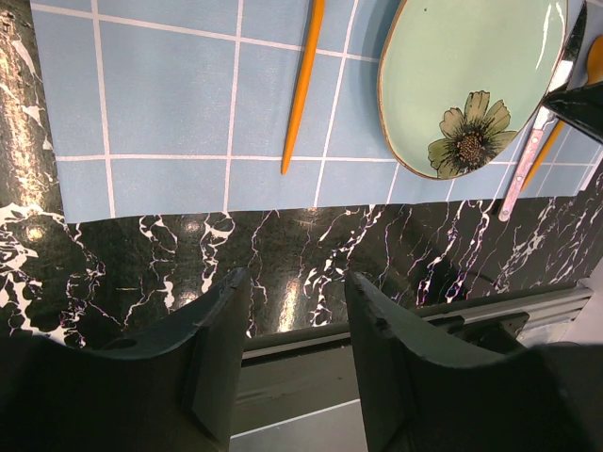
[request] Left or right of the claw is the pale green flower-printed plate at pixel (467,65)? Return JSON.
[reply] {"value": "right"}
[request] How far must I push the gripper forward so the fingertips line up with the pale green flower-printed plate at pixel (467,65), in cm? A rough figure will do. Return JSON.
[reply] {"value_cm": 23}
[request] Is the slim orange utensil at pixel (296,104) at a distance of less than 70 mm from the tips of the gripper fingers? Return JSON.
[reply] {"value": false}
